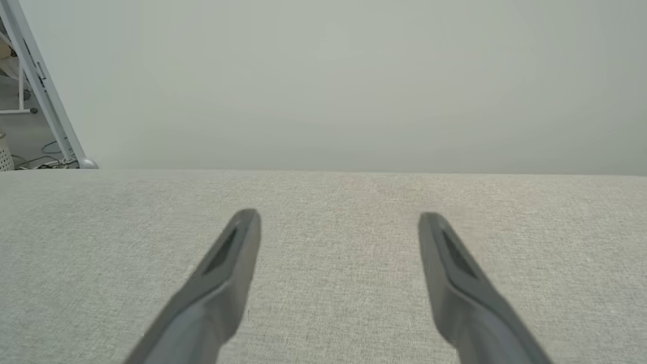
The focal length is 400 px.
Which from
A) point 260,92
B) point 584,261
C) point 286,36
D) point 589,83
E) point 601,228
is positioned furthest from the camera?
point 260,92

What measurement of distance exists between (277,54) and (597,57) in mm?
442

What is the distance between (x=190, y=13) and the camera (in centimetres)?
62.8

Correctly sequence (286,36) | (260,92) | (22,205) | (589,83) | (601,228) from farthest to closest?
(260,92) > (286,36) > (589,83) > (22,205) > (601,228)

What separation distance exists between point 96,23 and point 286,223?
57.7 centimetres

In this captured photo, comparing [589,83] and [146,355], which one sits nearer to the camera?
[146,355]

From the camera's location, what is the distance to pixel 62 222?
399mm

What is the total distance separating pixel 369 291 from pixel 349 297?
0.015 m

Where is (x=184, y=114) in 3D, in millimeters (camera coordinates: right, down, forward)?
(-258, -124, 735)

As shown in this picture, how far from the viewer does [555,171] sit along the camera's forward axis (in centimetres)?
59.4

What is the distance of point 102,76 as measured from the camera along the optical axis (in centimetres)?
74.4

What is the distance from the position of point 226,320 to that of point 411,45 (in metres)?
0.547

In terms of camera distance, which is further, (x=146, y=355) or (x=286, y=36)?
(x=286, y=36)

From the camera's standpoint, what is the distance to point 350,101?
2.066 ft

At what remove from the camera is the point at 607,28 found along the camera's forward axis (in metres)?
0.486

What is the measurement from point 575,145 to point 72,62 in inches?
34.45

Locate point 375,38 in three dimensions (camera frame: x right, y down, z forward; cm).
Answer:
(7.4, -20.6, 57.1)

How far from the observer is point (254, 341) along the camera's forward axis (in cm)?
25.2

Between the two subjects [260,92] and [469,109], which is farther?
[260,92]

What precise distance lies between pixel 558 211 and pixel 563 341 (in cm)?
15.6

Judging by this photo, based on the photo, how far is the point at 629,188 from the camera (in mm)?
392

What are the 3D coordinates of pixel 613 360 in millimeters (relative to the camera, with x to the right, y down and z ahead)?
(166, 102, 221)

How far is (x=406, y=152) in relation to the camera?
0.647m
